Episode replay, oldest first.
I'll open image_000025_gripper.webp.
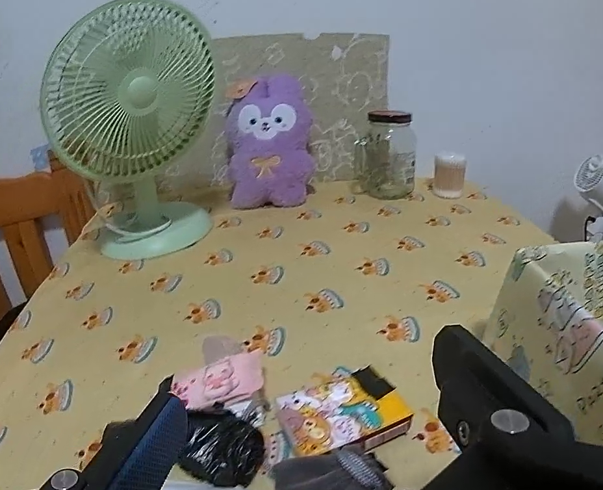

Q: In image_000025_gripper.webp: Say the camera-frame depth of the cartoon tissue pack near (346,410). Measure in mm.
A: approx. 224 mm
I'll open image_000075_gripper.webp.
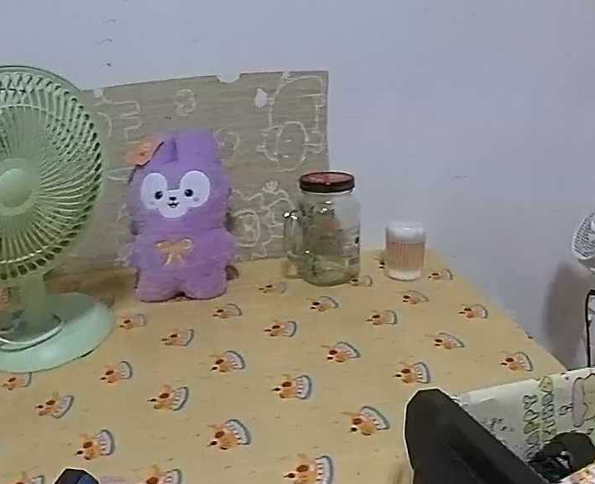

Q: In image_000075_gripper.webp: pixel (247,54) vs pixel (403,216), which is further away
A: pixel (403,216)
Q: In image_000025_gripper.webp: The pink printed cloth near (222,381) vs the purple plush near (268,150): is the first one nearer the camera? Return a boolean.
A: true
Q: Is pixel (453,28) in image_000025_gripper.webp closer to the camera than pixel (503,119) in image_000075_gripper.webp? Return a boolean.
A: true
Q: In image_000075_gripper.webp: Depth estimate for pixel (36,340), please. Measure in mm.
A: approx. 523 mm
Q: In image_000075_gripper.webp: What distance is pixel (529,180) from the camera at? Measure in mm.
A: approx. 826 mm
